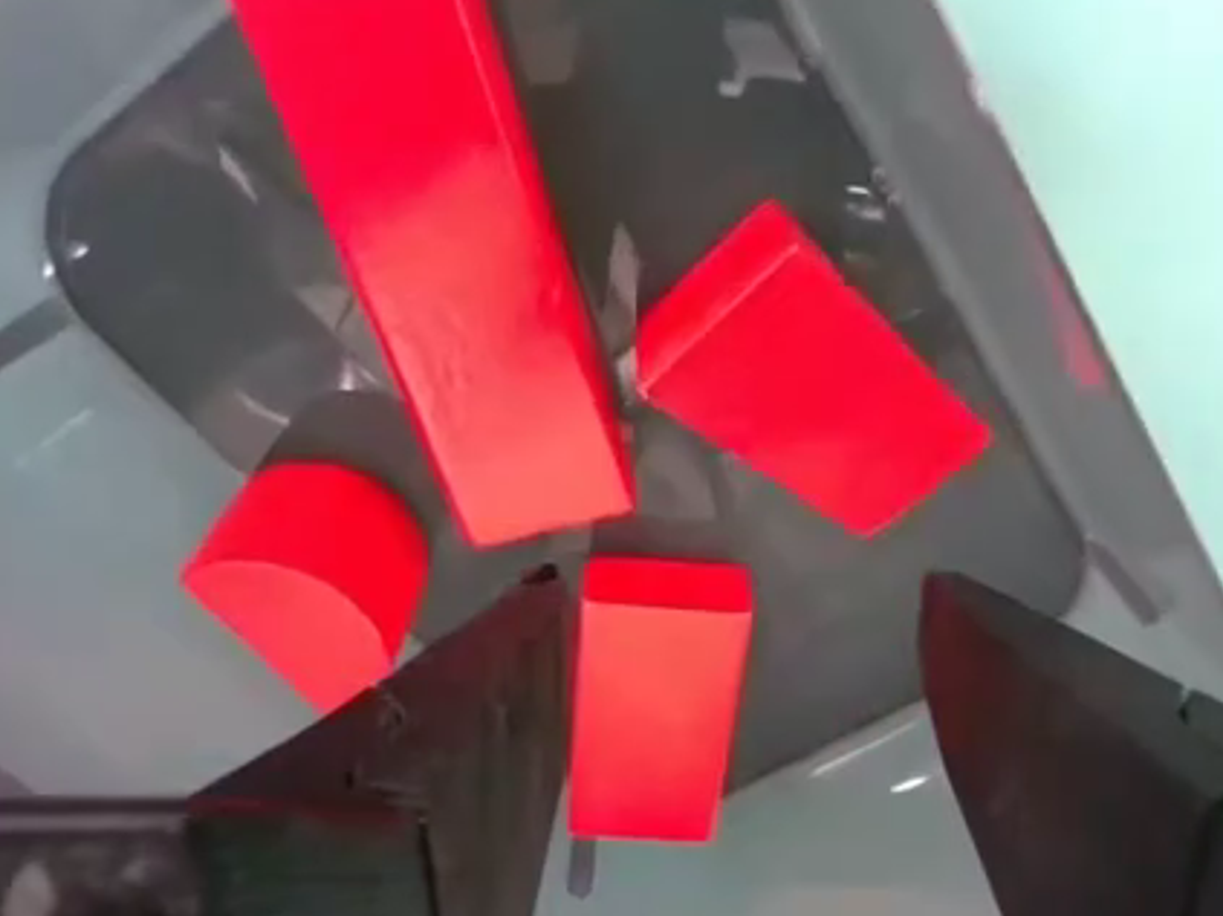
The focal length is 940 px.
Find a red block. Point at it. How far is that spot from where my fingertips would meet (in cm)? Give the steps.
Where the fingertips would meet: at (754, 608), depth ≈ 11.0 cm
Red block: at (359, 1), depth ≈ 12.0 cm
Forward = object depth - fingertip depth = 12.0 - 11.0 = 1.0 cm
Right of the fingertips ≈ -5.0 cm
Down from the fingertips ≈ -7.7 cm
Straight-line distance = sqrt(forward^2 + right^2 + down^2) = sqrt(1.0^2 + (-5.0)^2 + (-7.7)^2) = 9.2 cm
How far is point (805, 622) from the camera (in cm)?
19.4
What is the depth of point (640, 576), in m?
0.18
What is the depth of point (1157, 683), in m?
0.08
